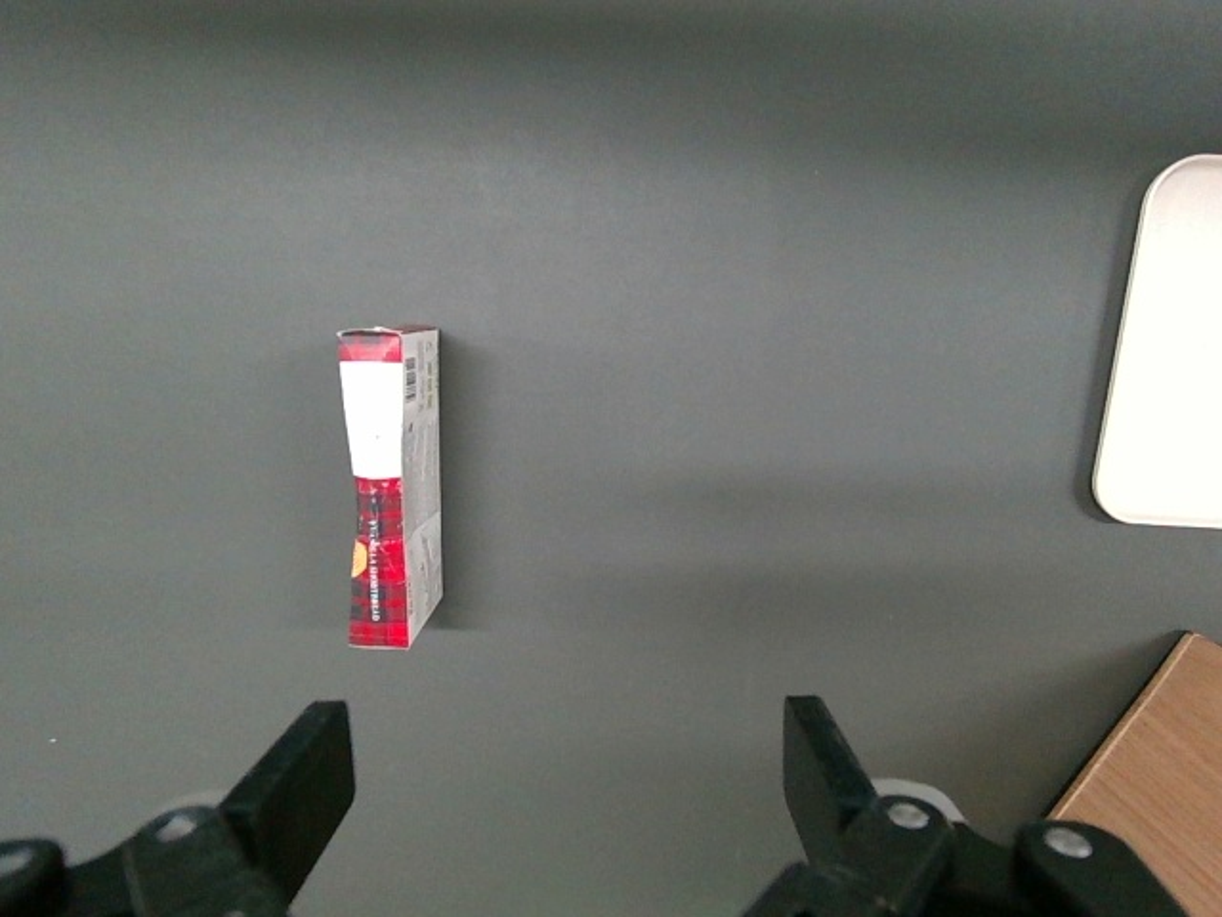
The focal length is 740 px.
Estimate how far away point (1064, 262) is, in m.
0.518
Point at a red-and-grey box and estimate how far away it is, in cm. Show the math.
Location: (390, 490)
Opposite edges: (387, 327), (395, 648)
Span in pixels = √((395 - 387)² + (648 - 327)²) = 321 px
True span ≈ 20.4 cm
Depth = focal length · true span / span in pixels = 740 · 20.4 / 321 = 47.0 cm
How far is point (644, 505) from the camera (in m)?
0.558
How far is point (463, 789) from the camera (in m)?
0.609
